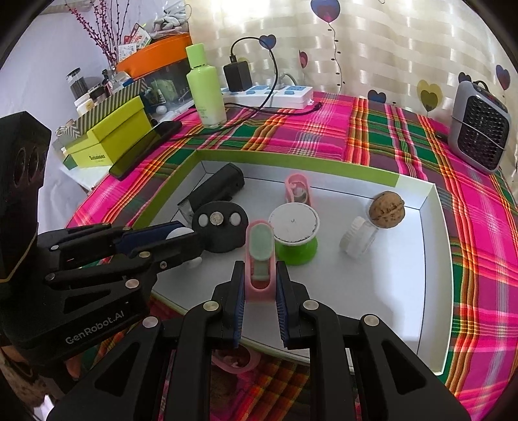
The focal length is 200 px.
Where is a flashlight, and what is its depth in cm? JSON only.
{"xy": [217, 189], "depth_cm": 16.9}
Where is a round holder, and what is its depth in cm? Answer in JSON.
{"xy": [223, 232], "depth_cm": 15.1}
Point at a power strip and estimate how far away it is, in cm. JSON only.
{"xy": [275, 94], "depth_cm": 31.3}
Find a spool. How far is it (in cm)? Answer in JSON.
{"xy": [294, 233], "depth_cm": 12.1}
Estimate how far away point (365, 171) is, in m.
0.145
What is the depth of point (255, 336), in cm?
11.4
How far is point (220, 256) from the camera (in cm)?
15.5
